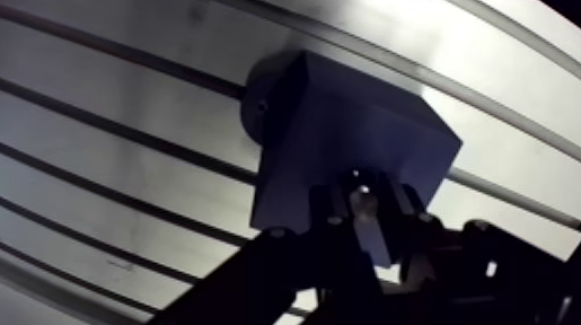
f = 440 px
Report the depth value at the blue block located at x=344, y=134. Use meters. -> 0.181 meters or so.
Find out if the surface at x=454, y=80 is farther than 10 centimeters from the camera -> yes
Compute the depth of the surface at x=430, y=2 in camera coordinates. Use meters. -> Somewhere near 0.220 meters.
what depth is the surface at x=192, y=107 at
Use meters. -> That's 0.251 meters.
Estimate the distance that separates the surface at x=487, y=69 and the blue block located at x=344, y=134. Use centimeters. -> Close to 11.8 centimeters.
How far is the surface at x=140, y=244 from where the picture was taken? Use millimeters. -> About 298 millimeters from the camera.
